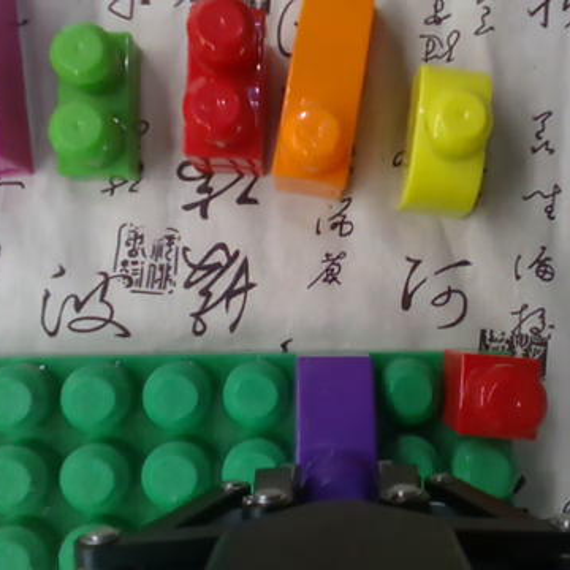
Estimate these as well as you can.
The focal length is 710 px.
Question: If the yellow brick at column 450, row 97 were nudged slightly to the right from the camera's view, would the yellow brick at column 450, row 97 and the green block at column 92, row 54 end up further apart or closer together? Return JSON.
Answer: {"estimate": "further apart"}

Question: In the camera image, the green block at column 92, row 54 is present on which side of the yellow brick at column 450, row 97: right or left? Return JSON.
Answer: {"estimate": "left"}

